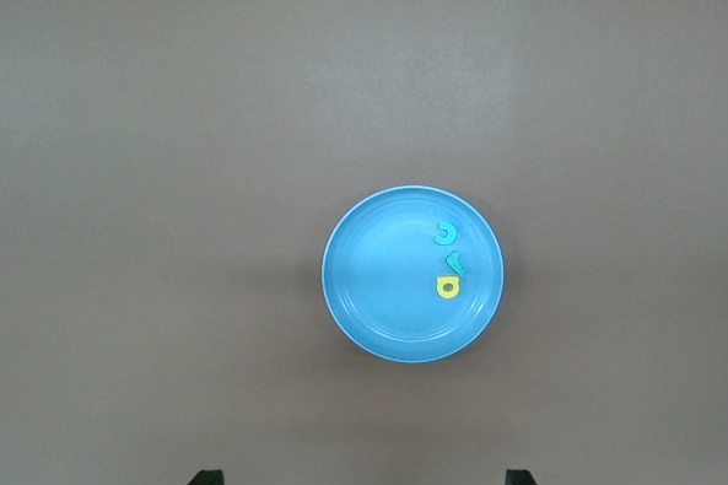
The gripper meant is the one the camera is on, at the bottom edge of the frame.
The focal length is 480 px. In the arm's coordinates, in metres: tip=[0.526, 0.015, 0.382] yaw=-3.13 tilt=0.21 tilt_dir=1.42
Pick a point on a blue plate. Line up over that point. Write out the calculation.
Blue plate: pixel (413, 270)
Spot straight below the gripper: (399, 253)
Error right in the image ≈ 0.016 m
Error up in the image ≈ -0.019 m
Image right, in the arm's axes = (cos(yaw), sin(yaw)) = (cos(-3.13), sin(-3.13)) = (-1.000, -0.012)
Image up, in the arm's axes = (-sin(yaw), cos(yaw)) = (0.012, -1.000)
Move = error right × image right + error up × image up = 0.016 × (-1.000, -0.012) + (-0.019) × (0.012, -1.000) = (-0.016, 0.019) m
New position = tip + move = (0.526, 0.015) + (-0.016, 0.019) = (0.510, 0.034) m
Length of the move = √((-0.016)² + 0.019²) = 0.025 m
Lined up before moving (within 0.02 m)? 0.025 ≥ 0.02, so no
